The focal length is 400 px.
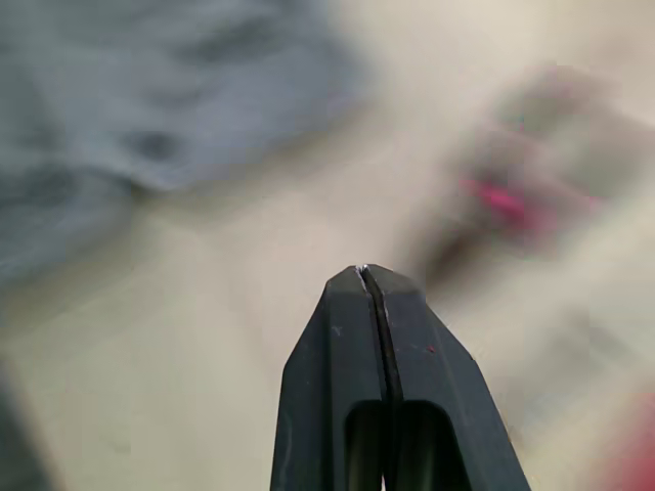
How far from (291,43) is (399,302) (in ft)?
0.570

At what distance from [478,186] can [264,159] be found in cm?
10.0

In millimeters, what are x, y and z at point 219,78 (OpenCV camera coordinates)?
(-54, -82, 198)

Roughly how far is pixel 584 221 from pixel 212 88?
18.8 centimetres

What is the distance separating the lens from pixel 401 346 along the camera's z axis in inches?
2.54

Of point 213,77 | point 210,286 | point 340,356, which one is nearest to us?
point 340,356

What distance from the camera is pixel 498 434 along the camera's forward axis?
57 mm

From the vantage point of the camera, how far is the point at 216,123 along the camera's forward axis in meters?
0.190

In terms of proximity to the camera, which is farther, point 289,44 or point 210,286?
point 289,44

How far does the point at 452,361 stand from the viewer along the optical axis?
0.065 meters

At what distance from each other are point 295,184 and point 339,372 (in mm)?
136

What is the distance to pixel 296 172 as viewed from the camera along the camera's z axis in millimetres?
188

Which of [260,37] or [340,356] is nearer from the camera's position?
[340,356]

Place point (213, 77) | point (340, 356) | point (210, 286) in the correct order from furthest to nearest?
point (213, 77) > point (210, 286) > point (340, 356)

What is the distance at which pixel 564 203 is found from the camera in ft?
0.614

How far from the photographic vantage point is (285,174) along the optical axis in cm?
18.8

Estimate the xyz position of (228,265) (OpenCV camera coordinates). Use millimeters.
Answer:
(-44, 9, 176)

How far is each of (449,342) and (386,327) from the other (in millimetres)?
11

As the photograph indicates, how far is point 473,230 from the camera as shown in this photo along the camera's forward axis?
0.592 feet

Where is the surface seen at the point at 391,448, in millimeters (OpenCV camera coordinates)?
(9, 31, 61)

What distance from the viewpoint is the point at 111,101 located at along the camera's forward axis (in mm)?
185

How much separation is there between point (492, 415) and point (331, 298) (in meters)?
0.033

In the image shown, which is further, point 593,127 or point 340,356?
point 593,127
